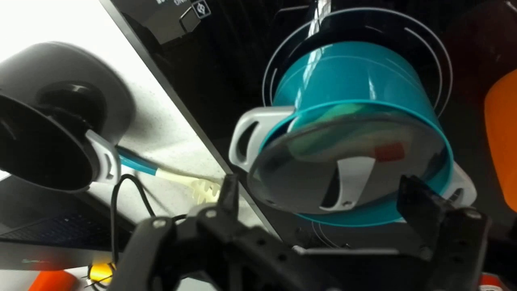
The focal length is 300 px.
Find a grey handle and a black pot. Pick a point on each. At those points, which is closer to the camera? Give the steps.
Grey handle: pixel (266, 116), depth ≈ 16.1 cm
Black pot: pixel (67, 105), depth ≈ 22.2 cm
Compare the depths: 16.1 < 22.2
Closer to the camera: grey handle
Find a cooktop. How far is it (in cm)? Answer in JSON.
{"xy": [205, 41], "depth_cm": 22.7}
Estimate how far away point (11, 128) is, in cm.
27.3
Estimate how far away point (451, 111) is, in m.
0.235
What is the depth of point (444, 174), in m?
0.165
